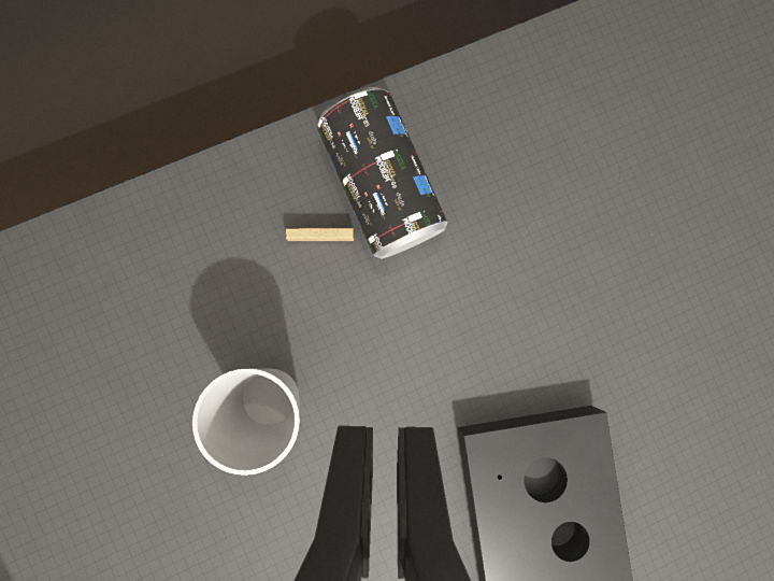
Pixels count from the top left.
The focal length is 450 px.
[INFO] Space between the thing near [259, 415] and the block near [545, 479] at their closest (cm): 14
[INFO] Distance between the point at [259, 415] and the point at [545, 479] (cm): 25
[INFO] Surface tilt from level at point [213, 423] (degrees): 82
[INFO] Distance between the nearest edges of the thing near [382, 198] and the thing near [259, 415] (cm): 12
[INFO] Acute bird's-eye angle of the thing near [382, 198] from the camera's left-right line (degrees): 66
